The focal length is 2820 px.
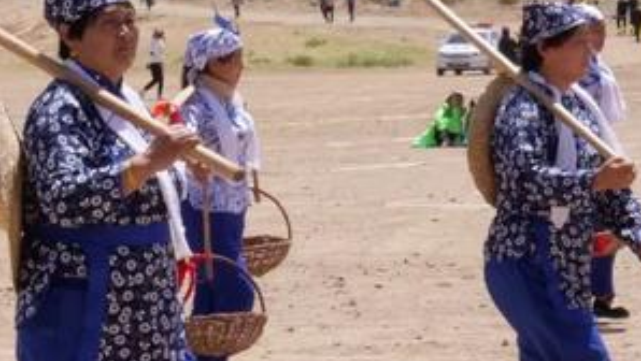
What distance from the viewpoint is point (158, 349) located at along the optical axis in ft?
23.3

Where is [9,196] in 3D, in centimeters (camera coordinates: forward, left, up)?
(706, 78, -4)

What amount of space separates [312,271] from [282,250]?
674cm

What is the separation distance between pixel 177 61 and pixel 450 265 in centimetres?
4239

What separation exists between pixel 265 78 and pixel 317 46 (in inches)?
415

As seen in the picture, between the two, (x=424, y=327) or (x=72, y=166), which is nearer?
(x=72, y=166)

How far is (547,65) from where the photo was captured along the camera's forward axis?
9060 millimetres

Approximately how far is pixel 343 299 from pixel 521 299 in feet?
25.6

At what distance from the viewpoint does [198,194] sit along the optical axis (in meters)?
12.0

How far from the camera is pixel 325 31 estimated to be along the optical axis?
233ft

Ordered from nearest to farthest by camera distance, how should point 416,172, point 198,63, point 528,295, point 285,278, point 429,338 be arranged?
point 528,295 < point 198,63 < point 429,338 < point 285,278 < point 416,172

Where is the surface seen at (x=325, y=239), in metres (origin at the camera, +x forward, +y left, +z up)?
(20.64, -0.04, -0.43)

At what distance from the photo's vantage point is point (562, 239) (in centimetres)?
895

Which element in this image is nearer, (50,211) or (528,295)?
(50,211)

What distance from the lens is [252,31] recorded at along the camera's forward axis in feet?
229

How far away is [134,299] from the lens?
7.07m

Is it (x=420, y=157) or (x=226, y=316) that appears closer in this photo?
(x=226, y=316)

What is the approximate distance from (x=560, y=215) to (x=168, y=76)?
49.9 meters

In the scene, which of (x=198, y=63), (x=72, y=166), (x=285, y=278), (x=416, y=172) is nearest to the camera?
(x=72, y=166)

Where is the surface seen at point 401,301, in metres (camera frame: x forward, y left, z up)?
(16.60, -0.47, -0.72)

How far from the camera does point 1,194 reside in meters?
7.10

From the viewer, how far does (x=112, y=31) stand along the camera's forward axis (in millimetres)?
7158

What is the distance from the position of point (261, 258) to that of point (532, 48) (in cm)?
290
